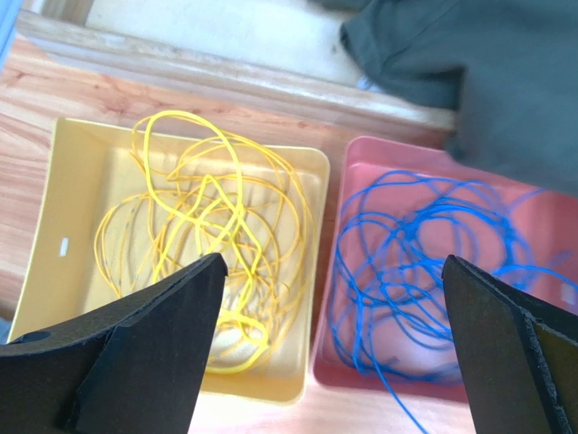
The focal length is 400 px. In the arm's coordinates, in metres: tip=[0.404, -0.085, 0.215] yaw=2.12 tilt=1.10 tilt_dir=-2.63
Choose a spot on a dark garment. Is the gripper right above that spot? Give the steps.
Dark garment: pixel (575, 75)
Where the gripper would land: (316, 289)
Error right in the picture ≈ 0.145 m
Error up in the picture ≈ 0.121 m
Picture right, in the arm's axes = (cos(yaw), sin(yaw)) = (cos(2.12), sin(2.12)) = (-0.522, 0.853)
Picture up, in the arm's axes = (-sin(yaw), cos(yaw)) = (-0.853, -0.522)
Move = error right * picture right + error up * picture up = 0.145 * (-0.522, 0.853) + 0.121 * (-0.853, -0.522) = (-0.179, 0.061) m
Target = tip + move = (0.404, -0.085) + (-0.179, 0.061) = (0.225, -0.024) m
Length of the move = sqrt((-0.179)^2 + 0.061^2) = 0.189 m
Lined up (within 0.02 m)? 0.189 >= 0.02, so no
